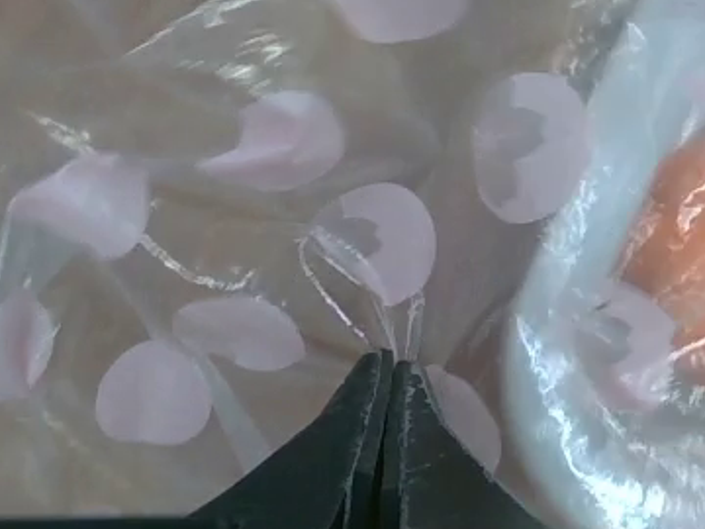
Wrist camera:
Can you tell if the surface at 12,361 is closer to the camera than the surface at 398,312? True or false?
False.
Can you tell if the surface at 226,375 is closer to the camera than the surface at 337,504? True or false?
False.
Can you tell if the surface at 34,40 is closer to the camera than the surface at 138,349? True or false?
False.
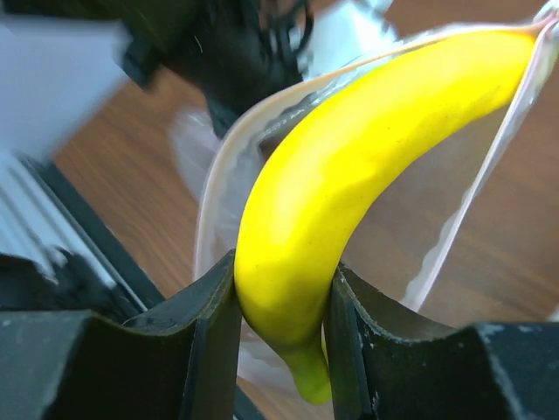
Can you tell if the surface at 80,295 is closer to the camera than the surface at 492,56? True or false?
False.
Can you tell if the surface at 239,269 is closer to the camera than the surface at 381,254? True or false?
True.
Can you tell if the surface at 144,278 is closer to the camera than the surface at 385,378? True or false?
False.
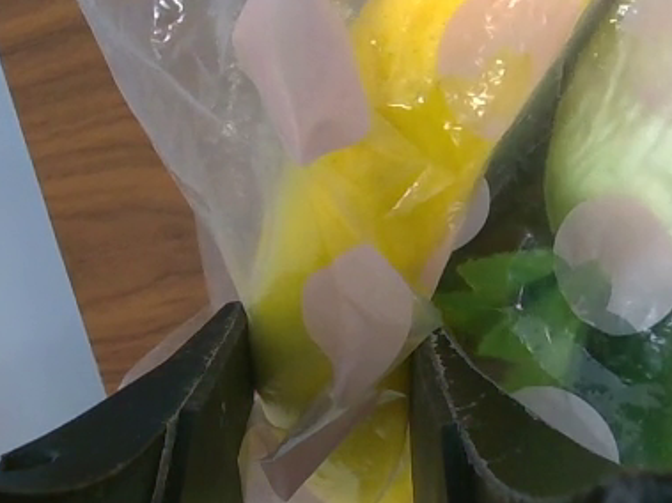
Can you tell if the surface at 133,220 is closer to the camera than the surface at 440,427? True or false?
False.
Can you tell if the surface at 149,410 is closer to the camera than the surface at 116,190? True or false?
True.
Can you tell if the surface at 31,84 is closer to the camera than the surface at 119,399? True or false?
False.
